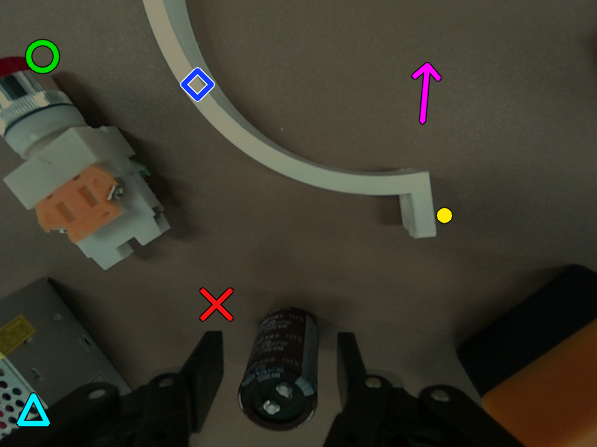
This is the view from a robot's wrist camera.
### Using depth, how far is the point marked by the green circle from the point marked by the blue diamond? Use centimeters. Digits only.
7.7

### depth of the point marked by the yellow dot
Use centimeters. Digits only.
15.6

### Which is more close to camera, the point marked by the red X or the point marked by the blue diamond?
point marked by the blue diamond

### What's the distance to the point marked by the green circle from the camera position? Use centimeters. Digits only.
14.7

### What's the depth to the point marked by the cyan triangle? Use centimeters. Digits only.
14.9

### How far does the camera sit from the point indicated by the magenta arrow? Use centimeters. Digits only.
14.0

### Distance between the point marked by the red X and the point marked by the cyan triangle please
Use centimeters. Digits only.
8.4

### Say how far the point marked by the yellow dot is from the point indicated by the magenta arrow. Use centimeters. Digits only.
6.2

